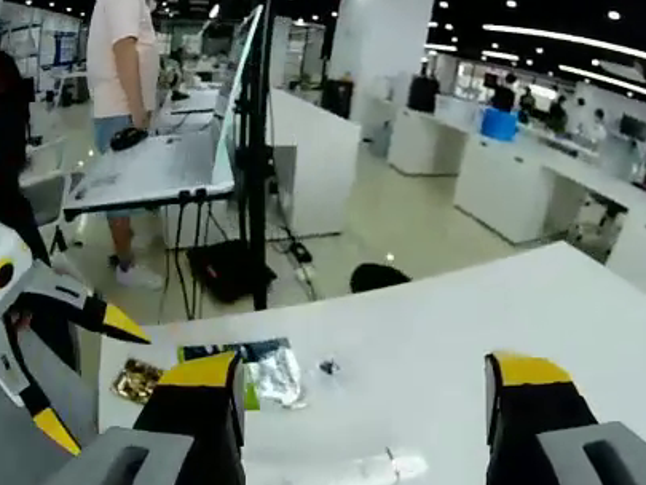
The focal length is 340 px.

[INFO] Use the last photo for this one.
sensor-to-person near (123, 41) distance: 0.93 m.
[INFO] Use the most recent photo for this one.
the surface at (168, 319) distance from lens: 1.39 m.
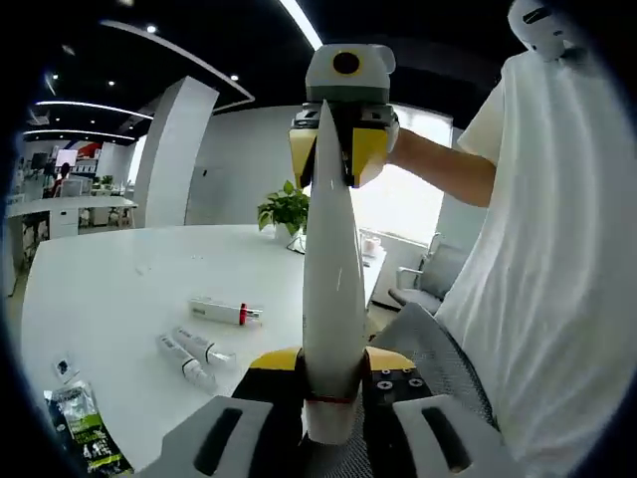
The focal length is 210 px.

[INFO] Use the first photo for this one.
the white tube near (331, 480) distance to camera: 0.29 m.
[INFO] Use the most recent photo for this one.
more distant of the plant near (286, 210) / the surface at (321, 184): The plant near (286, 210).
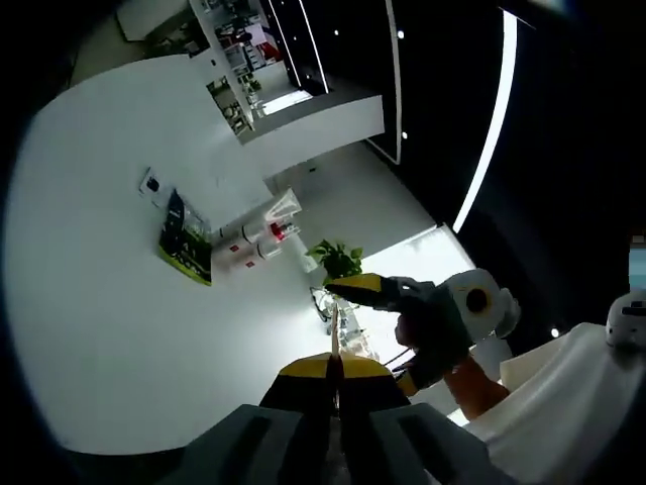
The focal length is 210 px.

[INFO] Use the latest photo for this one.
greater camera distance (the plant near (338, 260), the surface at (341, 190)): The surface at (341, 190).
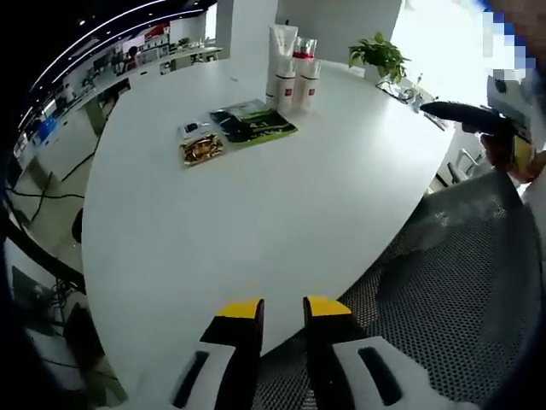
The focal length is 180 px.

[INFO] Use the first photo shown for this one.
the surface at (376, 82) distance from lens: 4.04 m.
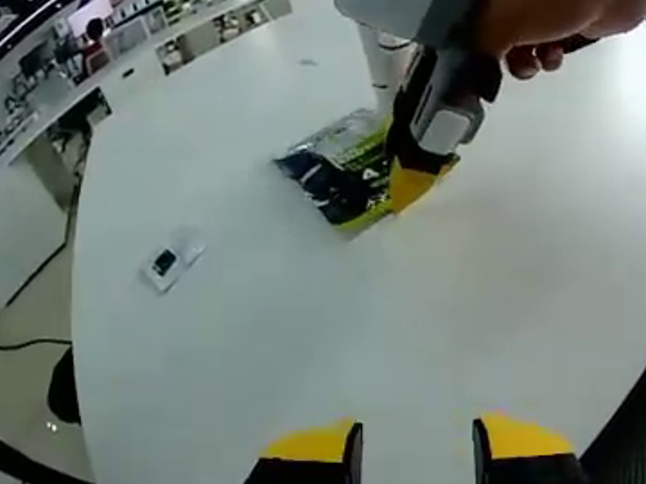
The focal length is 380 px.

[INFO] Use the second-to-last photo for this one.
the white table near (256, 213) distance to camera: 0.19 m.
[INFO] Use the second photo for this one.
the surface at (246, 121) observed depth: 2.83 m.
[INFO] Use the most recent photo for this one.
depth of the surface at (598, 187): 0.22 m.
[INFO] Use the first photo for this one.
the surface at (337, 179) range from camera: 2.08 m.
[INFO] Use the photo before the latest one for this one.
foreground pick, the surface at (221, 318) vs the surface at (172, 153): The surface at (221, 318).
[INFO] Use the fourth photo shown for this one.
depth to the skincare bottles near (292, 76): 0.25 m.
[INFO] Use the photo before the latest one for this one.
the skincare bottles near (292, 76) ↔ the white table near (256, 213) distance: 0.25 m.
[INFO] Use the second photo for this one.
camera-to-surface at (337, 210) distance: 0.09 m.
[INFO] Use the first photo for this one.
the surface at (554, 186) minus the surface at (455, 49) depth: -2.15 m.
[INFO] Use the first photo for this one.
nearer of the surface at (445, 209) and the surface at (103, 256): The surface at (103, 256).
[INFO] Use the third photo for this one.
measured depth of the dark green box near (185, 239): 0.28 m.
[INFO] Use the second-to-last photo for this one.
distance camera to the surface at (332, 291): 0.16 m.
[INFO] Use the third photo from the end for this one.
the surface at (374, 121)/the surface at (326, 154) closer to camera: The surface at (374, 121).
